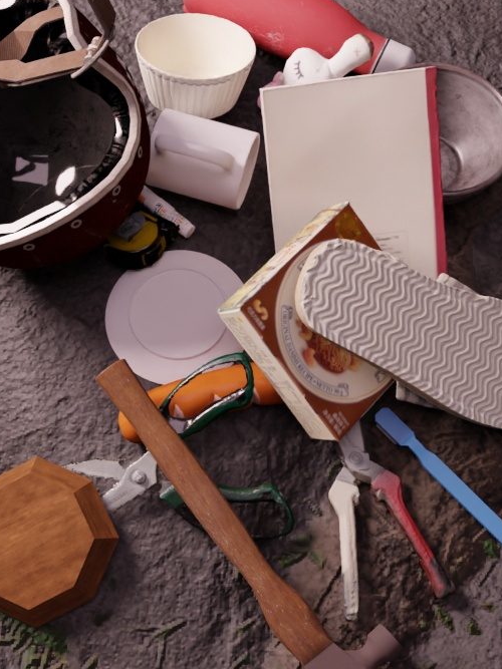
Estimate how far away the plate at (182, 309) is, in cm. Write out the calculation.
Edges: (108, 341), (237, 341)
Actual size ≈ 11.7 cm
Apparent size = 237 - 108 = 129 px
Focal length ≈ 920 px
Depth = focal length × actual size / apparent size = 920 × 11.7 / 129 = 83.4 cm
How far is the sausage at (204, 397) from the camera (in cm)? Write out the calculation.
Edges: (117, 424), (270, 382)
Actual size ≈ 13.6 cm
Apparent size = √((270 - 117)² + (424 - 382)²) = 159 px
Depth = focal length × actual size / apparent size = 920 × 13.6 / 159 = 78.7 cm
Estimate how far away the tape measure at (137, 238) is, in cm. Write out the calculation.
Edges: (161, 217), (117, 265)
Actual size ≈ 6.1 cm
Apparent size = √((161 - 117)² + (265 - 217)²) = 65 px
Depth = focal length × actual size / apparent size = 920 × 6.1 / 65 = 86.3 cm
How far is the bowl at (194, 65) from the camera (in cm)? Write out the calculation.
Edges: (135, 52), (256, 52)
Actual size ≈ 11.8 cm
Apparent size = 256 - 135 = 121 px
Depth = focal length × actual size / apparent size = 920 × 11.8 / 121 = 89.7 cm
